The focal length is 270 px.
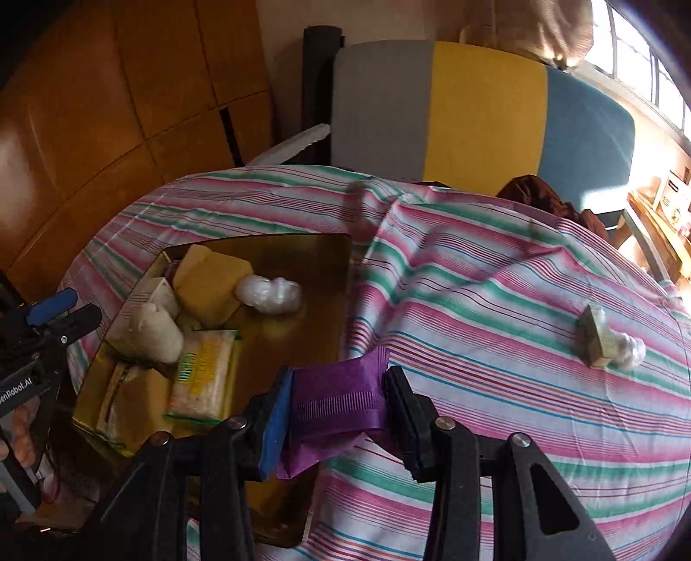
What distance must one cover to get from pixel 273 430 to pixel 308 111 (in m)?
1.183

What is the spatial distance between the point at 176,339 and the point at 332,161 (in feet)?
3.094

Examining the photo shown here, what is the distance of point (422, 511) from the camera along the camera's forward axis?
0.476ft

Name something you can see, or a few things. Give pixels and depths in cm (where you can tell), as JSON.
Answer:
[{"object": "purple packet", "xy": [336, 401], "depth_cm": 9.8}, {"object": "dark brown cloth", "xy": [544, 193], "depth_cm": 43.4}, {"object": "clear plastic wad", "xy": [268, 294]}, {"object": "cracker packet", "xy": [202, 371], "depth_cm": 21.4}, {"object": "small green box", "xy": [597, 338]}, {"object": "gold metal tin", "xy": [328, 276], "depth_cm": 30.5}]

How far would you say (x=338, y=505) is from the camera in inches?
5.99

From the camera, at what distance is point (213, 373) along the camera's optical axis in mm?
216

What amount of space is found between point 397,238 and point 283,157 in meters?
0.590

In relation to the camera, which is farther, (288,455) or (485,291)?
(485,291)

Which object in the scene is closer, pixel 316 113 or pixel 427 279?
pixel 427 279

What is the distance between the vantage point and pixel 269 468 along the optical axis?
0.068m

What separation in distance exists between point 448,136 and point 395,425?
887 millimetres

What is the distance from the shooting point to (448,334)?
0.242 meters

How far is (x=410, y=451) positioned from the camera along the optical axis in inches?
2.85

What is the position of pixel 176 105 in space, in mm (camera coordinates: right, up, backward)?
(-640, 767, -676)

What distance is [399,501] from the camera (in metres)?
0.152

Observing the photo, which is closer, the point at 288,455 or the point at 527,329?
the point at 288,455

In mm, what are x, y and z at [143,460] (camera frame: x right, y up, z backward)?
(-58, -47, -52)

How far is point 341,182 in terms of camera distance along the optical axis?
17.95 inches
